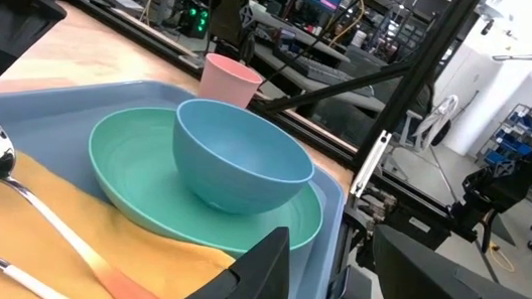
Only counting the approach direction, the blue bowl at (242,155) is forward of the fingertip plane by 28 cm.
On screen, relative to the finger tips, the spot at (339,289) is lower.
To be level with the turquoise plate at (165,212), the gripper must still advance 17 cm.
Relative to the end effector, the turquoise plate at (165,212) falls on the left.
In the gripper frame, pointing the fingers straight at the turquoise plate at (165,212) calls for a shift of 13 cm to the left and 8 cm down.
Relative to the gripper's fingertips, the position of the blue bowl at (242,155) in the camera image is higher.
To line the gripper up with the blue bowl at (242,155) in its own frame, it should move 8 cm to the left and 5 cm down.
